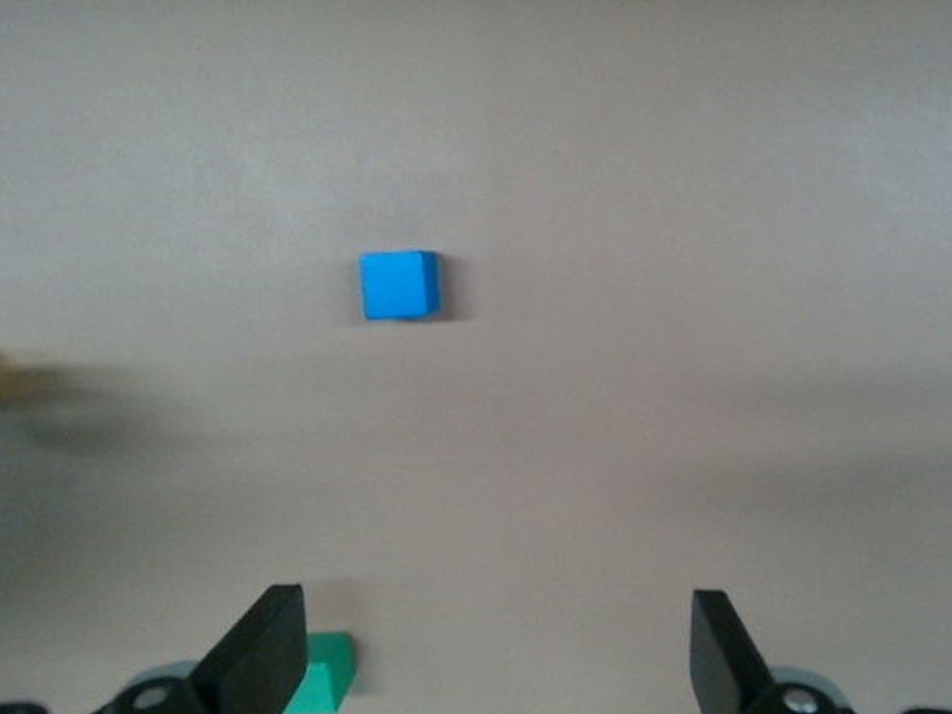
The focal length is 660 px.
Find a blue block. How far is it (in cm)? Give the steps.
Position in the image: (398, 284)
Endpoints: (398, 253), (402, 320)
Apparent size = sqrt((402 - 398)^2 + (320 - 253)^2) = 67 px
Real size: about 5.0 cm
Distance from the camera = focal length * real size / apparent size = 660 * 5.0 / 67 = 49.3 cm
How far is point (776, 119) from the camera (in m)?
0.50
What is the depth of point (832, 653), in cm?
58.0
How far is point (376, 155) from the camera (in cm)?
51.8
